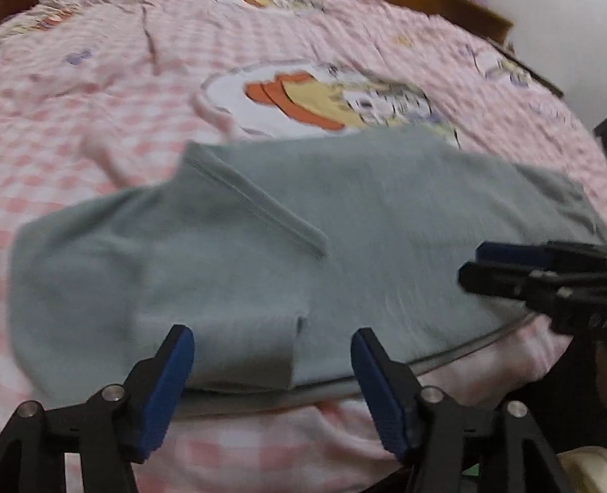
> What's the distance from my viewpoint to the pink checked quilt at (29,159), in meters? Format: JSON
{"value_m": 0.196}
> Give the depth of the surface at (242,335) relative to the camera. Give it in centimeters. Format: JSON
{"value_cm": 13.3}
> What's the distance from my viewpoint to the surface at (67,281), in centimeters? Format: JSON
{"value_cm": 13.5}
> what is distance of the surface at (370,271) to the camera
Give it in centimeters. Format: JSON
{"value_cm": 19.4}
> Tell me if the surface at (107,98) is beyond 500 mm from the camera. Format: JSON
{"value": false}
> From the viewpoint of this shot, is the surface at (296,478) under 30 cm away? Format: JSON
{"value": true}
